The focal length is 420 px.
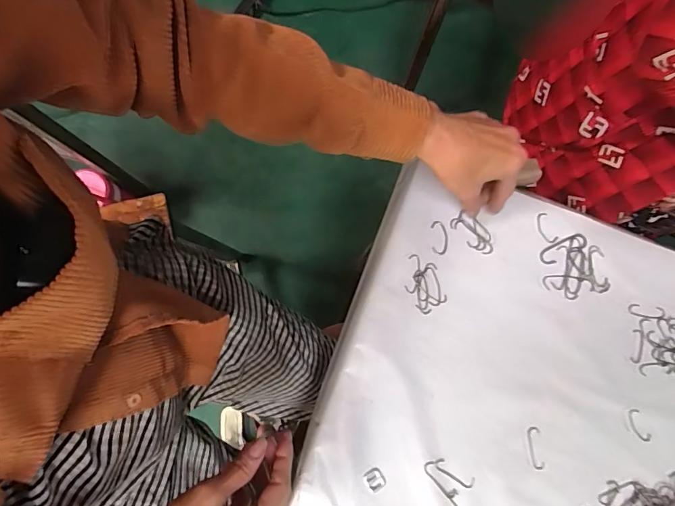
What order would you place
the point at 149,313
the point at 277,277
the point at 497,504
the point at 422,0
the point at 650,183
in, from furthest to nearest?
the point at 422,0 > the point at 277,277 > the point at 650,183 > the point at 497,504 > the point at 149,313

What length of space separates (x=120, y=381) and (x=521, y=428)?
38.0 cm

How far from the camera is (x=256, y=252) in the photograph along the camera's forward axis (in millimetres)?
1225

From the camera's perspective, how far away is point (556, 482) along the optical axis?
1.346 feet

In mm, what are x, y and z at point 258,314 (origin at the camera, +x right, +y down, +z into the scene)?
(-94, 73, 495)

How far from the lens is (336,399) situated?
1.354ft

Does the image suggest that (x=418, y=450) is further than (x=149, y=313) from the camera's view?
Yes

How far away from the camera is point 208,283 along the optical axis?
457 millimetres

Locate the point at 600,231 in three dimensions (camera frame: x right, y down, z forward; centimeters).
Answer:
(28.2, -2.4, 44.6)

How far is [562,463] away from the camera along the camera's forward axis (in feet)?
1.353

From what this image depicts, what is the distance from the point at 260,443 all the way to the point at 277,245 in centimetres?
91.8

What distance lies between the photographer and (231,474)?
12.37 inches

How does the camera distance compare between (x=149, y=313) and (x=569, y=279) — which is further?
(x=569, y=279)

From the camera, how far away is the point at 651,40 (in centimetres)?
35.9

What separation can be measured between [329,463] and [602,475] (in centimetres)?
27.1

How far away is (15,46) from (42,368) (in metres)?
0.166

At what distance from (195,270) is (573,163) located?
52.4cm

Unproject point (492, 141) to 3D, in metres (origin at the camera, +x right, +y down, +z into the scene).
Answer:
(0.127, -0.092, 0.342)

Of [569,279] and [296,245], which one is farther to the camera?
[296,245]

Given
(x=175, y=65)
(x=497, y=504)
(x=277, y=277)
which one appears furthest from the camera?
(x=277, y=277)

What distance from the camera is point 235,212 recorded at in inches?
49.60

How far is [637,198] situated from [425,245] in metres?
0.319

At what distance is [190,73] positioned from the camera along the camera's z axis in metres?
0.281
